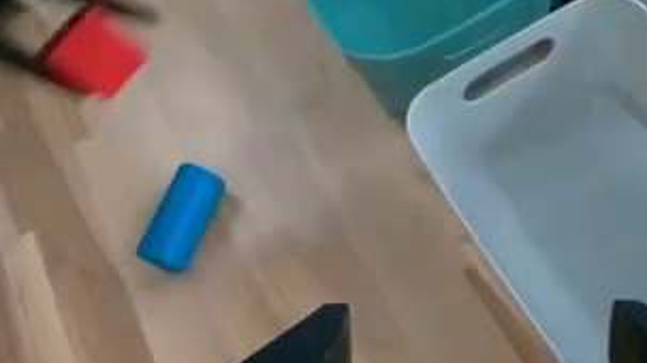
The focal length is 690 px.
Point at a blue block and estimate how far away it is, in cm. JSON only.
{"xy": [188, 206], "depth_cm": 41.2}
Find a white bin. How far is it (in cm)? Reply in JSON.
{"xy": [635, 195], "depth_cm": 39.7}
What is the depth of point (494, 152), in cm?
41.6
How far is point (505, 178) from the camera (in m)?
0.415
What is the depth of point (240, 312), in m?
0.403
